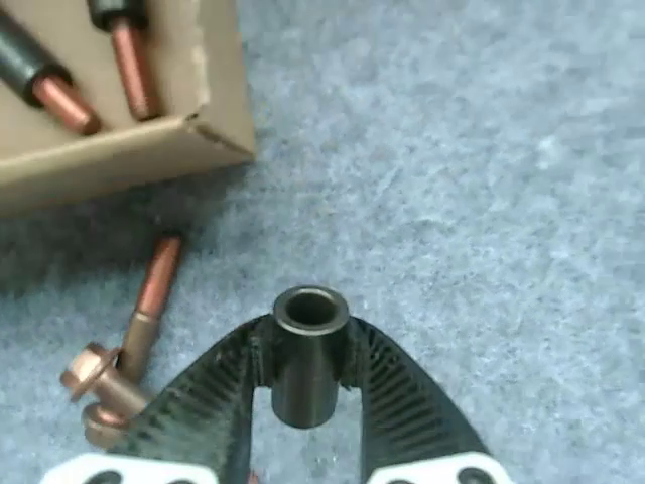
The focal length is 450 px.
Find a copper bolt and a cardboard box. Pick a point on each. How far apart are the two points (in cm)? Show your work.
Copper bolt: pixel (58, 98), depth ≈ 15.1 cm
Cardboard box: pixel (52, 165), depth ≈ 11.1 cm
Offset in the image plane ≈ 3.7 cm
Depth offset = 15.1 − 11.1 = 4.0 cm
Total distance = √(offset in the image plane² + depth offset²) = √(3.7² + 4.0²) = 5.4 cm
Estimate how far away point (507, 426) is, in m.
0.148
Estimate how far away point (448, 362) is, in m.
0.150
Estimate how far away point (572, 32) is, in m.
0.139
